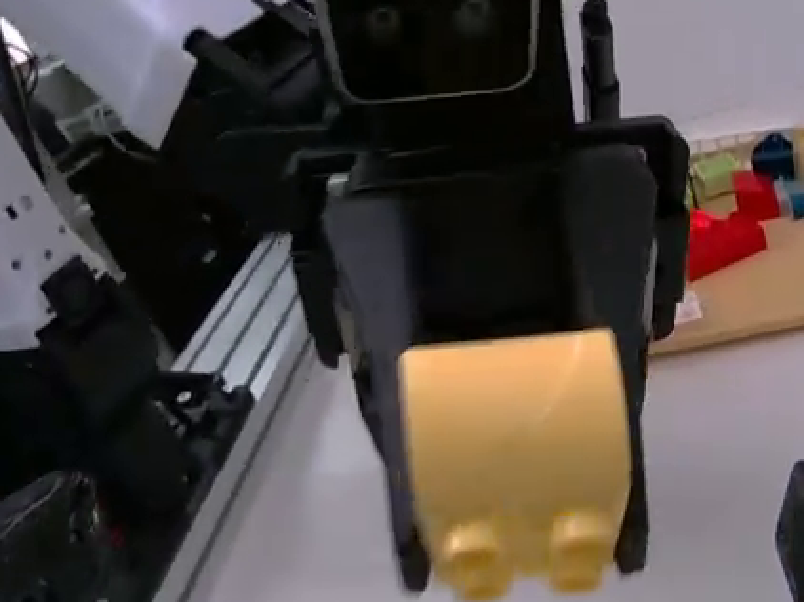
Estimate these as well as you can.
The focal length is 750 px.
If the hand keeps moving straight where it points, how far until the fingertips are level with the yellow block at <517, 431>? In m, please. That'd be 0.019m.
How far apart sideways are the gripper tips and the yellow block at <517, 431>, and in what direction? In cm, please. 1.2cm right, more or less.
